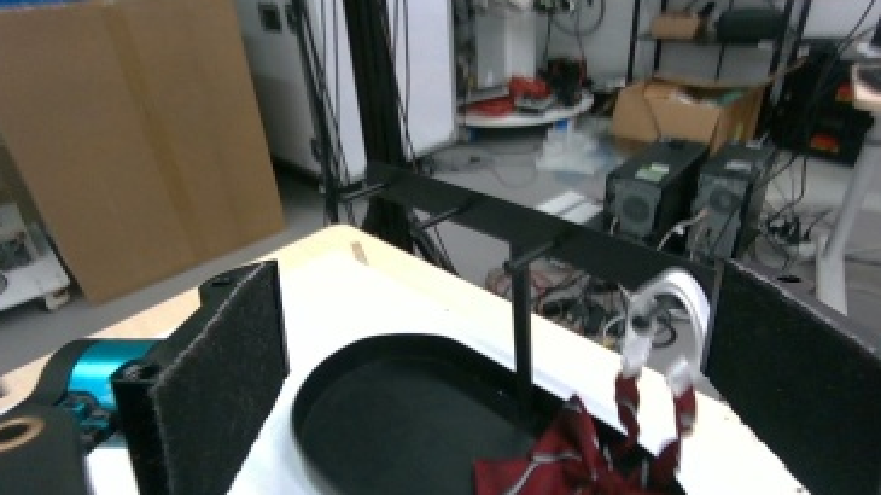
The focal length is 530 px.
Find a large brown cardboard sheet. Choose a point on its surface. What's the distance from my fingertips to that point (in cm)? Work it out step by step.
Where the fingertips would meet: pixel (480, 297), depth: about 11.2 cm
Large brown cardboard sheet: pixel (109, 124), depth: about 161.2 cm
Ahead = object depth - fingertip depth = 161.2 - 11.2 = 150.0 cm
Right of the fingertips: about -102.7 cm
Down from the fingertips: about -44.8 cm
Straight-line distance = sqrt(ahead^2 + right^2 + down^2) = sqrt(150.0^2 + (-102.7)^2 + (-44.8)^2) = 187.2 cm
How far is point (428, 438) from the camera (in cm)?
39.8
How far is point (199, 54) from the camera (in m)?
1.705
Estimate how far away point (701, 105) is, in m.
2.224
